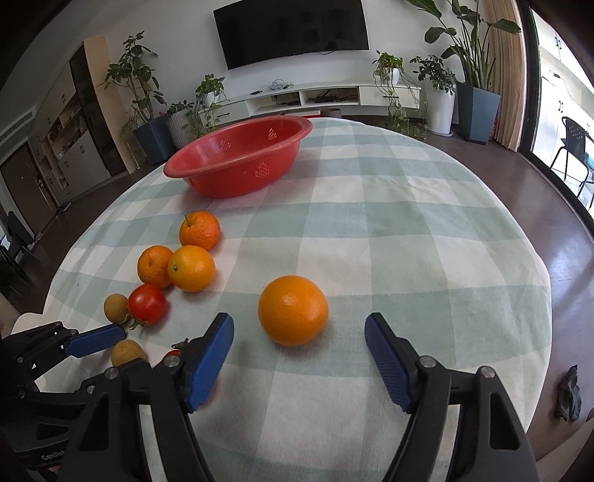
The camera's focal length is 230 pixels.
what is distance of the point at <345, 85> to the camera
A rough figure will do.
About 143 centimeters.

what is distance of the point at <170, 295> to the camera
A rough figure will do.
About 17 centimeters.

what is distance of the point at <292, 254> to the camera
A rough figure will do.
About 17 centimeters.

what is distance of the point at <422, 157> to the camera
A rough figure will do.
About 27 centimeters.

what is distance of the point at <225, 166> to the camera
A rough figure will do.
About 19 centimeters.

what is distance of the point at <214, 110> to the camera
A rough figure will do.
About 169 centimeters.

